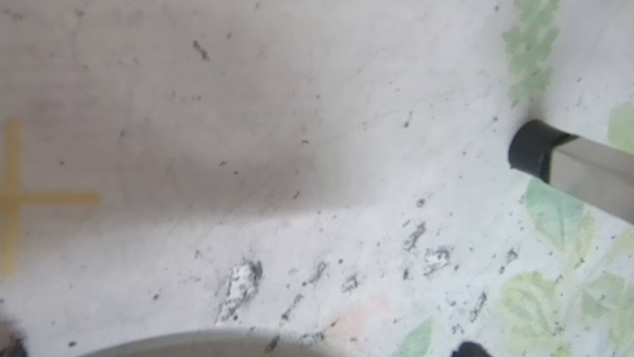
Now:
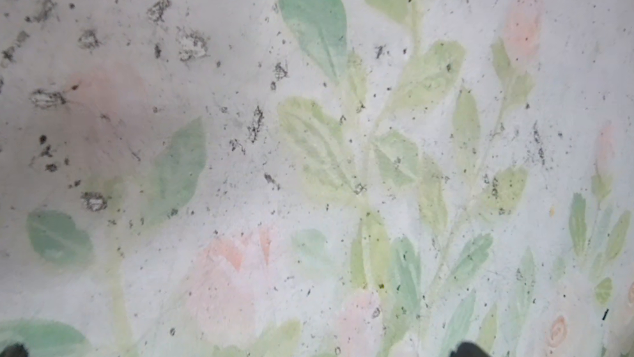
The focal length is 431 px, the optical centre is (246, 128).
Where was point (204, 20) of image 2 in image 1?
[452, 233]
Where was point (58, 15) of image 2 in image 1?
[328, 272]
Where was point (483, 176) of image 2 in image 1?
out of view
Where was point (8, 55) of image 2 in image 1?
[285, 316]
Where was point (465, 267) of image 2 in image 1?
out of view
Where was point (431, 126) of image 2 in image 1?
out of view
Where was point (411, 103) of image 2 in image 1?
[631, 242]
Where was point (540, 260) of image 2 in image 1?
out of view
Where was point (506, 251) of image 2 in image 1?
out of view
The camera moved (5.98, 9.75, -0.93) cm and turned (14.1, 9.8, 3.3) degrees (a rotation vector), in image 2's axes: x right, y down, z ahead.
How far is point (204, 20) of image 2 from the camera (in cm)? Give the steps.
Same point in image 1: (452, 233)
Lens distortion: small, but non-square pixels can throw off triangulation
Depth by eye ≈ 14.6 cm
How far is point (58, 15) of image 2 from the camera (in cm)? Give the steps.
Same point in image 1: (328, 272)
Lens distortion: small, but non-square pixels can throw off triangulation
Depth by eye ≈ 12.3 cm
